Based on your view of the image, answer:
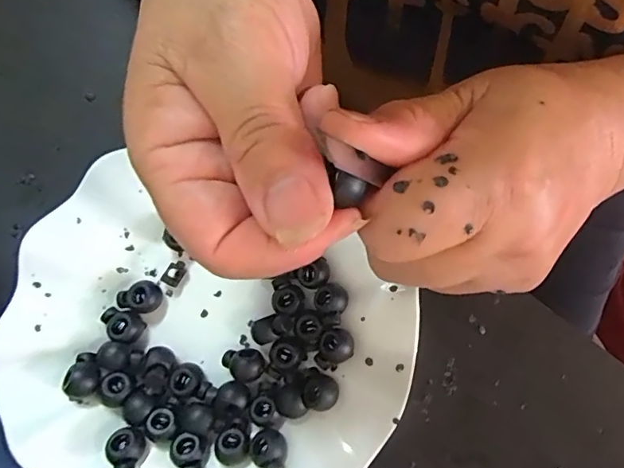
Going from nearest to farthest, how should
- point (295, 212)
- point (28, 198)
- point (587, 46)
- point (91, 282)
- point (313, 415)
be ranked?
point (295, 212) → point (587, 46) → point (313, 415) → point (91, 282) → point (28, 198)

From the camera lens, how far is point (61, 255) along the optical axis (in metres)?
0.250

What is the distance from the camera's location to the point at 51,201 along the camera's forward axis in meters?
0.278

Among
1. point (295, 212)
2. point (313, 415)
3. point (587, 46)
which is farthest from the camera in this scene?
point (313, 415)

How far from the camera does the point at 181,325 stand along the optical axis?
25.1 cm

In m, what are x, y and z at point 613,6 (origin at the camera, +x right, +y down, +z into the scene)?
(0.116, -0.087, 0.167)

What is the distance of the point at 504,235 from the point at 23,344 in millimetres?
219

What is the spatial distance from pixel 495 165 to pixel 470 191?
10 millimetres

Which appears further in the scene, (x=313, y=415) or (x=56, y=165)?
(x=56, y=165)

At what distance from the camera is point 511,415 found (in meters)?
0.225

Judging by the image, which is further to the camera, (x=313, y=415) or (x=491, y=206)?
(x=313, y=415)

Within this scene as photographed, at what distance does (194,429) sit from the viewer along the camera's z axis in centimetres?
22.8

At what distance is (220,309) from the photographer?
0.250 m

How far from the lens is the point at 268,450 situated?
0.217 m

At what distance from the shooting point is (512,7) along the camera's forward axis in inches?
7.57

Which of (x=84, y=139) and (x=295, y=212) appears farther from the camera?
(x=84, y=139)

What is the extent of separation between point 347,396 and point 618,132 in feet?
0.519

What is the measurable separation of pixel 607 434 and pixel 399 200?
0.591 ft

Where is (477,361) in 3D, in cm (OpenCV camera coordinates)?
(8.3, 6.4, 23.1)

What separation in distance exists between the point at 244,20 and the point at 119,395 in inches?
7.07

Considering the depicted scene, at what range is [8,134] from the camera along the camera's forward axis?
285 mm

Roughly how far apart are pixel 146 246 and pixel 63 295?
43mm

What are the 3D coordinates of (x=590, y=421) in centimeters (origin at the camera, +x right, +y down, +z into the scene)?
(13.5, 9.1, 21.8)
